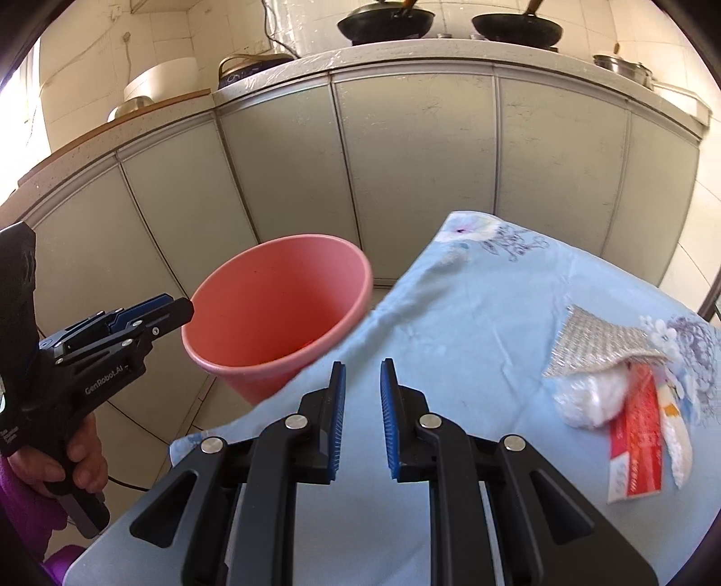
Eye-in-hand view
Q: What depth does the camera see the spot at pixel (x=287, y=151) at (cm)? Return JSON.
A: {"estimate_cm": 69}
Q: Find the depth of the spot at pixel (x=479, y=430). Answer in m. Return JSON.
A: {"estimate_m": 0.16}
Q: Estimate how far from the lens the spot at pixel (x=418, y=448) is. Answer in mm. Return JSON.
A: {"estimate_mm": 71}
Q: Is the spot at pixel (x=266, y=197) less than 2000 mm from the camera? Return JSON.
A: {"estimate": true}
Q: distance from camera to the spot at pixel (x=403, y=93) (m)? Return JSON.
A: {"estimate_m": 0.52}
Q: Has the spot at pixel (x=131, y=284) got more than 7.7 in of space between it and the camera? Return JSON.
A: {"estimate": true}
